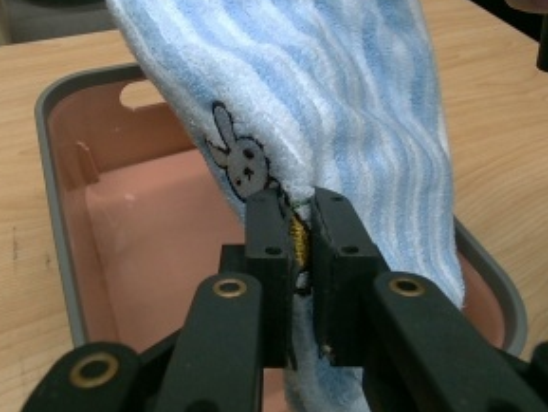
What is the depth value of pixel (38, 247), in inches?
11.3
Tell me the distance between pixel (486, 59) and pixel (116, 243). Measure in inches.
19.2
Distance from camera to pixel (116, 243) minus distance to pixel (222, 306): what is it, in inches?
8.9
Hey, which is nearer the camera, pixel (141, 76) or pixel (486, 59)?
pixel (141, 76)
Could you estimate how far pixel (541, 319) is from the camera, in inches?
11.6
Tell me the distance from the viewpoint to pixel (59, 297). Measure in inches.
10.5
